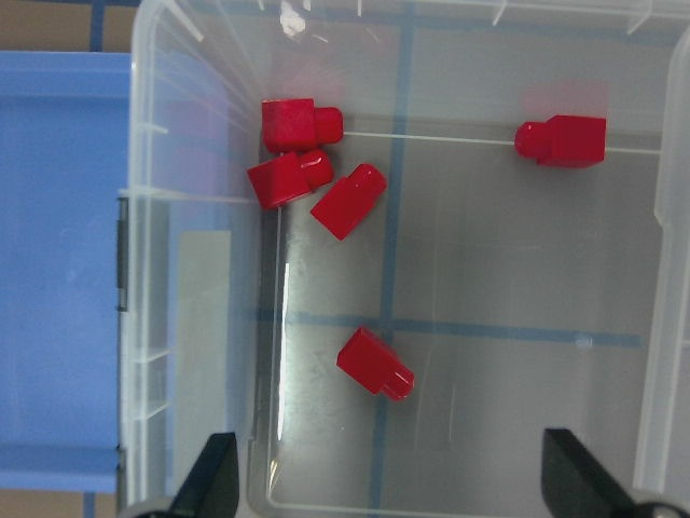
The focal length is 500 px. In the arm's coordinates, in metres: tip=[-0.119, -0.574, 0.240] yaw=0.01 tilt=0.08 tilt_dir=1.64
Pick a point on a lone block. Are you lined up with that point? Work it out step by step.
Lone block: at (375, 363)
Spot straight below the gripper: (367, 323)
Offset right in the image ≈ 0.004 m
Offset up in the image ≈ -0.024 m
Image right, in the arm's axes = (cos(yaw), sin(yaw)) = (cos(0.01), sin(0.01)) = (1.000, 0.010)
Image up, in the arm's axes = (-sin(yaw), cos(yaw)) = (-0.010, 1.000)
Move = offset right × image right + offset up × image up = 0.004 × (1.000, 0.010) + (-0.024) × (-0.010, 1.000) = (0.004, -0.024) m
Target = tip + move = (-0.119, -0.574) + (0.004, -0.024) = (-0.115, -0.598) m
Distance to move = √(0.004² + (-0.024)²) = 0.024 m
Lined up (within 0.02 m)? 0.024 ≥ 0.02, so no
